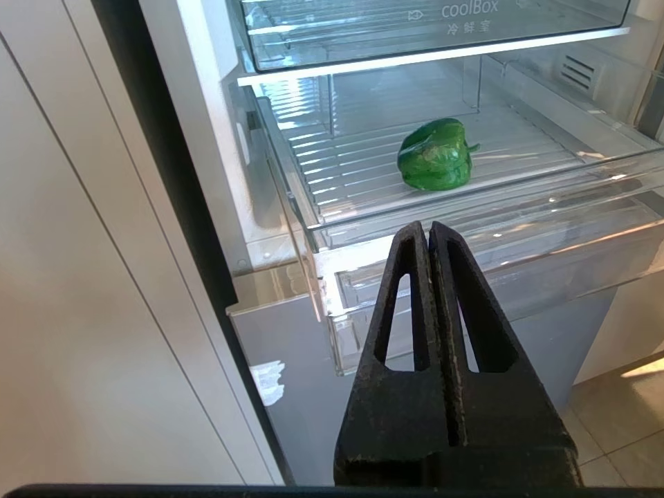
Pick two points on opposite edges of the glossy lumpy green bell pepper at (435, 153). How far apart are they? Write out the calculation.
True size ≈ 8.8 cm
Opposite edges: (402, 144), (473, 164)
Size in pixels = √((473 − 402)² + (164 − 144)²) = 74 px
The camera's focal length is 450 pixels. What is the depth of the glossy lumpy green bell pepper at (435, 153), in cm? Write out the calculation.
Depth = focal length × true size / size in pixels = 450 × 8.8 / 74 = 53.5 cm
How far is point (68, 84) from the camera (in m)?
0.366
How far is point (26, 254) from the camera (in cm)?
43.5
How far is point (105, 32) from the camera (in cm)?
35.7
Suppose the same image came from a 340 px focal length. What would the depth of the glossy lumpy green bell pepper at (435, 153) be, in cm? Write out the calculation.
Depth = focal length × true size / size in pixels = 340 × 8.8 / 74 = 40.4 cm
